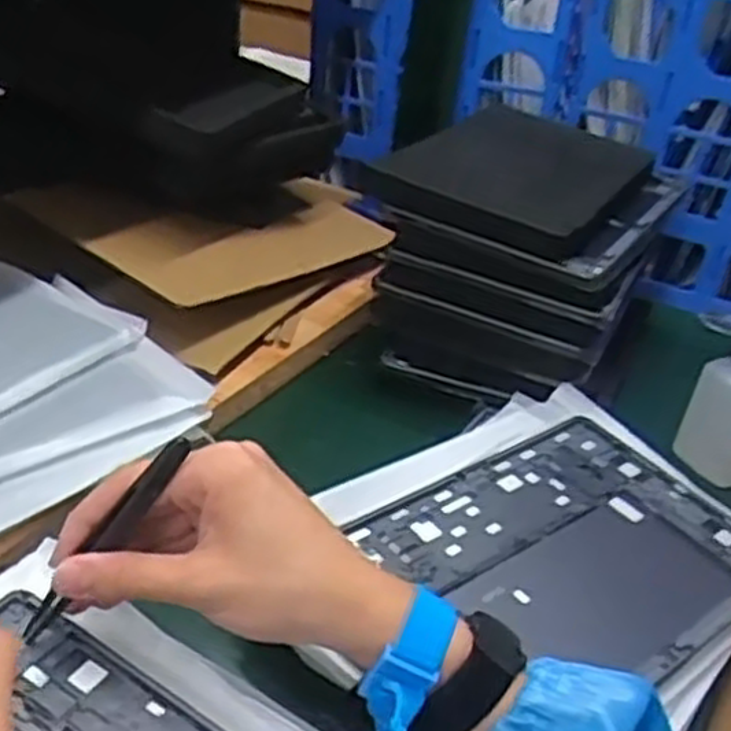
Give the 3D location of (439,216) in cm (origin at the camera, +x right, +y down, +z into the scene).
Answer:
(5.1, -10.4, 67.0)

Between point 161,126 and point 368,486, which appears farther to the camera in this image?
point 161,126

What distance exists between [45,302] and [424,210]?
26.9 centimetres

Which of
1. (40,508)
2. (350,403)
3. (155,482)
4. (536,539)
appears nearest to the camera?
(155,482)

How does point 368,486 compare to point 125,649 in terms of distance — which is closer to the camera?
point 125,649

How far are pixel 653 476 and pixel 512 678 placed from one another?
0.929 feet

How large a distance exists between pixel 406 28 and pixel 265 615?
695 mm

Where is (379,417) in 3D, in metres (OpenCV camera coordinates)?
(0.010, 0.039, 0.718)

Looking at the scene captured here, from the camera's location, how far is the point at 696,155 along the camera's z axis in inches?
34.05

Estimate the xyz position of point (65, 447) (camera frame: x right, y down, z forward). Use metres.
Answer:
(-0.170, 0.047, 0.534)

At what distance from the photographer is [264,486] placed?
0.38m

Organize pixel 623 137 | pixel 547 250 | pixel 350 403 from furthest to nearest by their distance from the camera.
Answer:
pixel 623 137 → pixel 350 403 → pixel 547 250

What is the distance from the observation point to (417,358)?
2.377ft

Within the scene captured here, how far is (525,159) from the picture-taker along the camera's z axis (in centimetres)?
74.4

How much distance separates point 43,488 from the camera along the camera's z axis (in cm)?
50.9

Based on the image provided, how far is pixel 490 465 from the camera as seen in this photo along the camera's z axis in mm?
600

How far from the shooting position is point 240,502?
373 mm

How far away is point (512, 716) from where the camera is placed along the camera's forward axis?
0.37 metres

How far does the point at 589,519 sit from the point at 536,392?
137 mm

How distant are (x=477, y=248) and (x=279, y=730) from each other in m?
0.37

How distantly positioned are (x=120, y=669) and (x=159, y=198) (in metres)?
0.45

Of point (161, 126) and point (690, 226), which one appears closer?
point (161, 126)

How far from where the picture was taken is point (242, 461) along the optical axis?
38.3cm
